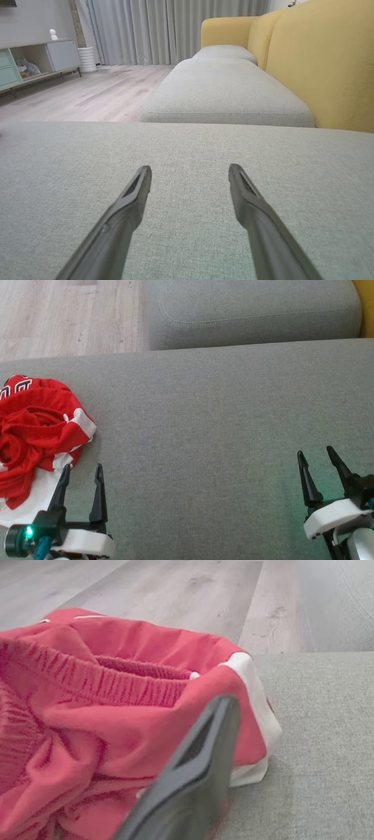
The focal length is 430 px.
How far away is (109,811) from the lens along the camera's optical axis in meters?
0.204

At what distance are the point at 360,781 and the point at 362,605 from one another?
48.8cm

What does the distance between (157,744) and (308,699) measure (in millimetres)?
171

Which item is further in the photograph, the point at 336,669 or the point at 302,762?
the point at 336,669

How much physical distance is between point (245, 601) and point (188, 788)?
67.17 inches

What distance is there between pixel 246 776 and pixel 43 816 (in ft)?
0.341

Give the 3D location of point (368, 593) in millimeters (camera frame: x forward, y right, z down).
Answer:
(660, 290, -175)

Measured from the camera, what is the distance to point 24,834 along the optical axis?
0.643 ft

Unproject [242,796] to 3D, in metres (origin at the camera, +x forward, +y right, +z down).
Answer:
(0.246, 0.031, 0.054)

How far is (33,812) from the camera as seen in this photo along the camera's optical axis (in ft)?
0.602

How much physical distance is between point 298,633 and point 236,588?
569 mm

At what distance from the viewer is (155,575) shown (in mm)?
2179

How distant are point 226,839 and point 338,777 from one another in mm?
73

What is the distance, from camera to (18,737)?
0.197 meters

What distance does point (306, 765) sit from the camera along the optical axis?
25.8 cm

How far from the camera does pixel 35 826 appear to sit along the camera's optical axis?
0.199m

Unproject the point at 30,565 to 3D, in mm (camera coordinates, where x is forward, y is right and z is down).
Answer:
(2495, -774, -700)

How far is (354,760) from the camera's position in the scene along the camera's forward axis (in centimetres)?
25.3

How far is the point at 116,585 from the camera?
205.2cm
